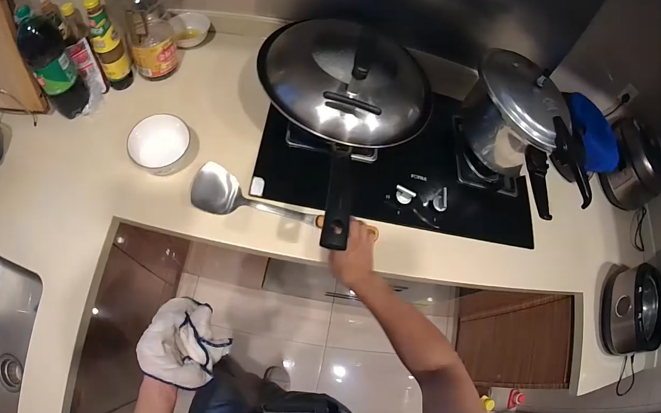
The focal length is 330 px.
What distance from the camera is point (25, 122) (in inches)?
22.43

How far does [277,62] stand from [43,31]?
1.610 ft

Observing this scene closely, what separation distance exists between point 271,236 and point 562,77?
0.864 m

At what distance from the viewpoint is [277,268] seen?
4.634 ft

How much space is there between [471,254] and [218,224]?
57.9 centimetres

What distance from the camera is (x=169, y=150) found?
598mm

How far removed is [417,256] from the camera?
2.262 ft

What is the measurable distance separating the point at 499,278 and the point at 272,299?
0.938 m

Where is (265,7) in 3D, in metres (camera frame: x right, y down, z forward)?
(-0.147, -0.514, 0.740)

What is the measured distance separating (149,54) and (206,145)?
260mm

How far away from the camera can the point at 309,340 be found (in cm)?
129.3

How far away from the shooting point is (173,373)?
0.382 m

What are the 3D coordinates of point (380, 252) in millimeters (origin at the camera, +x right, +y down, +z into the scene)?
(103, 92, 667)

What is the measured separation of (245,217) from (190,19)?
56.3cm

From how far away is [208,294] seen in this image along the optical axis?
4.247ft

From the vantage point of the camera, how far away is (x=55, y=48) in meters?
0.448

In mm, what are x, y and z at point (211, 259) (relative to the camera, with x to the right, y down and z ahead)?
(-494, 227, 1331)

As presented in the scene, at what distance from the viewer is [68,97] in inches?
22.20
